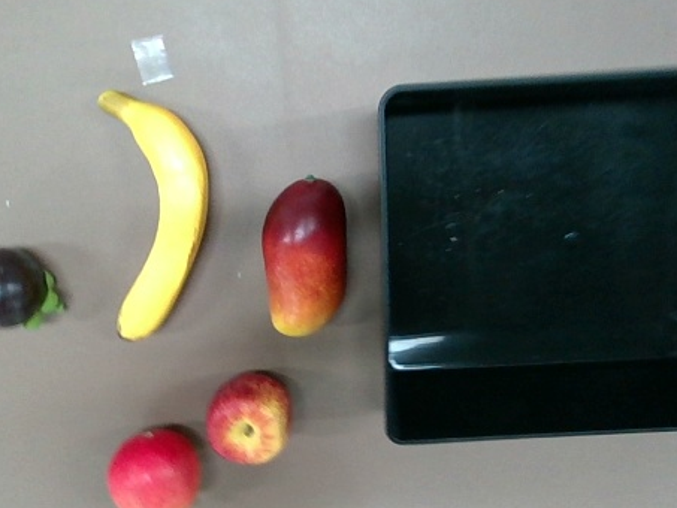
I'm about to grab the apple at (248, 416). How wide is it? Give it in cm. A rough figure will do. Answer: 7 centimetres
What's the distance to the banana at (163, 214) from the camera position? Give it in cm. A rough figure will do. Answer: 42 centimetres
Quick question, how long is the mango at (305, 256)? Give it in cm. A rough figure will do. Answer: 11 centimetres
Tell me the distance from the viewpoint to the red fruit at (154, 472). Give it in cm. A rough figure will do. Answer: 47 centimetres
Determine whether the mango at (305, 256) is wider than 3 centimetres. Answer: Yes
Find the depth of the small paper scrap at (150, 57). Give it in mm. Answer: 417 millimetres
